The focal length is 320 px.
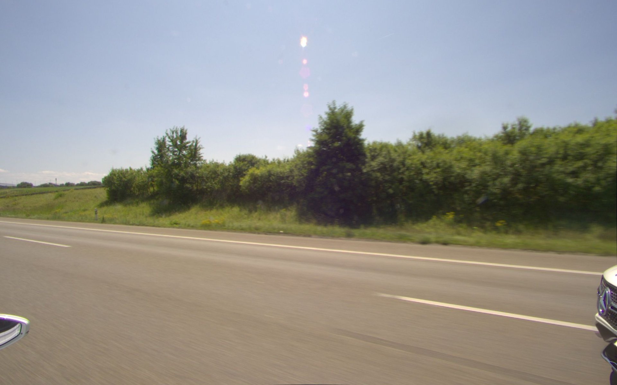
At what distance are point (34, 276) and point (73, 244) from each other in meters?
5.64

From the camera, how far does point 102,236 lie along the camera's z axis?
44.8 ft

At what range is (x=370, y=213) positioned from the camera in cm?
2063

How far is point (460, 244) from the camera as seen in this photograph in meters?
11.4

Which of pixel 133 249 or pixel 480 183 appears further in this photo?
pixel 480 183

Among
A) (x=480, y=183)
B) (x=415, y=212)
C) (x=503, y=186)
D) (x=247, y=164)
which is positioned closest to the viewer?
(x=503, y=186)

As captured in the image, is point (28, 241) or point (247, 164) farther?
point (247, 164)

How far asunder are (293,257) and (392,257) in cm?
269

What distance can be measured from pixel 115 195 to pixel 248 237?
3526 centimetres

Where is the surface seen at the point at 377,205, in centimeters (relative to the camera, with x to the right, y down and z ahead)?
(469, 44, 2153)

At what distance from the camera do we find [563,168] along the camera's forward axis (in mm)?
15579

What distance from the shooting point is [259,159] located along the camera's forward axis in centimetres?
2990

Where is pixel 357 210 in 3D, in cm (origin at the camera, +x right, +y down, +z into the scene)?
(334, 79, 2157)

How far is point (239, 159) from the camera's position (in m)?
30.4

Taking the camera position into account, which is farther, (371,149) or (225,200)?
(225,200)

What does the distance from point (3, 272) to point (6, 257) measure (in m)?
2.33

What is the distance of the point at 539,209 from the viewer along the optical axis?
54.5ft

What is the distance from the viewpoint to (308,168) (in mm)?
22482

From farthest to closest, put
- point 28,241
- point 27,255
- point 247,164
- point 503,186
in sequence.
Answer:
point 247,164
point 503,186
point 28,241
point 27,255

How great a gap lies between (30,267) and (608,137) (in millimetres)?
25550

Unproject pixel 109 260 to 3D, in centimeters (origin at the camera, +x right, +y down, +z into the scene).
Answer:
(-508, 153, 804)

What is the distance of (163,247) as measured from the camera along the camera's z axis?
34.3 ft

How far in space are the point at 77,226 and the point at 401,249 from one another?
19189mm
